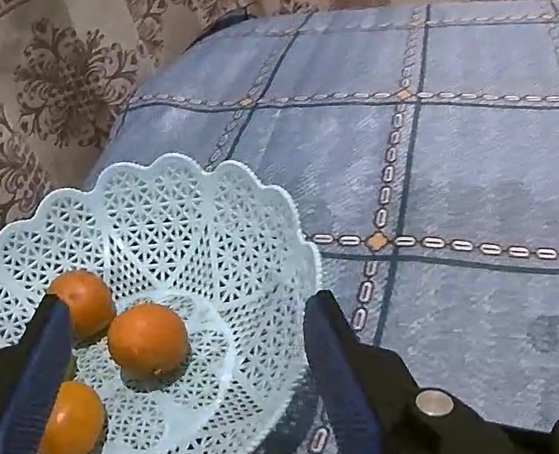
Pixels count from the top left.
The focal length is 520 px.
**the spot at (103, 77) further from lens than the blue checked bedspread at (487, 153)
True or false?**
true

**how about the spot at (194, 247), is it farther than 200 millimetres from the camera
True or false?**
true

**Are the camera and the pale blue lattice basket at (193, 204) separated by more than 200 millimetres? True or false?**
true

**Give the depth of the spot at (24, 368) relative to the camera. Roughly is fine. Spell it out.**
eighty-six millimetres

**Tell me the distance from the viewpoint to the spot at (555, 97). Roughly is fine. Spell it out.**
three hundred fourteen millimetres

